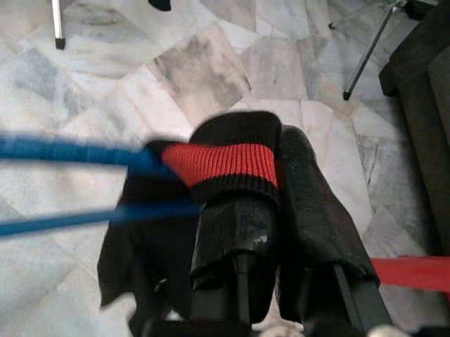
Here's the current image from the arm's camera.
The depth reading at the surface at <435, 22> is 1011 mm.
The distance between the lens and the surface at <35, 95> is 815 mm.
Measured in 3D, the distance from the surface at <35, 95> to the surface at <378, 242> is 1171 mm.
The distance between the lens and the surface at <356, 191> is 1017 mm.
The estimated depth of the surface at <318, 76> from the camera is 1182 mm.
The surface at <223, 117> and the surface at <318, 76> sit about 1215 mm from each other.
